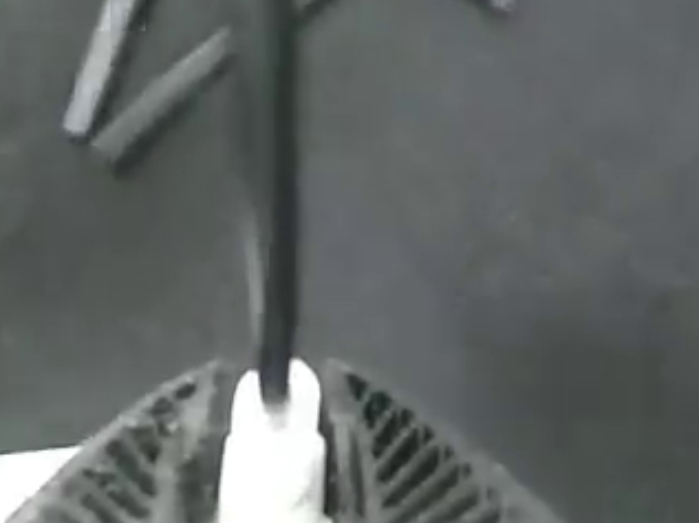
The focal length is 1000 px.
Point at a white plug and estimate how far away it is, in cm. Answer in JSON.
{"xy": [265, 510], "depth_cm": 12.1}
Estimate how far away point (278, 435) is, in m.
0.12
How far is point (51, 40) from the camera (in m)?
0.19
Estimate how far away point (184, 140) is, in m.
0.19
